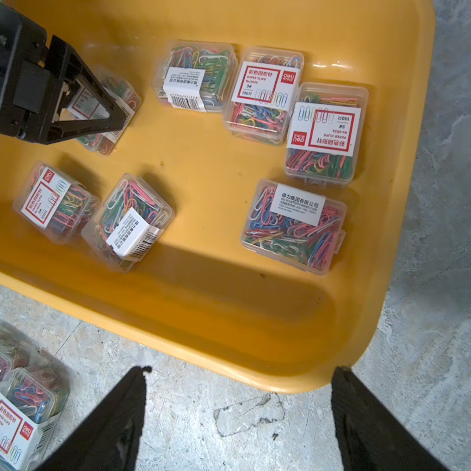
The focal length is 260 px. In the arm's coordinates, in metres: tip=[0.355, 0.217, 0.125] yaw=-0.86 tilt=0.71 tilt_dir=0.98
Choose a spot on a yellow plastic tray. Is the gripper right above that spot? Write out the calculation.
Yellow plastic tray: pixel (265, 322)
Going straight down, the gripper lands at: (261, 346)
Gap right in the picture ≈ -0.001 m
Gap up in the picture ≈ 0.010 m
Picture right, in the arm's axes = (cos(yaw), sin(yaw)) = (cos(-0.86), sin(-0.86)) = (0.652, -0.758)
Picture up, in the arm's axes = (-sin(yaw), cos(yaw)) = (0.758, 0.652)
Move = gap right * picture right + gap up * picture up = -0.001 * (0.652, -0.758) + 0.010 * (0.758, 0.652) = (0.007, 0.007) m
New position = tip + move = (0.355, 0.217) + (0.007, 0.007) = (0.362, 0.224) m
Distance to move = sqrt(0.007^2 + 0.007^2) = 0.010 m
Lined up (within 0.02 m)? 0.010 < 0.02, so yes
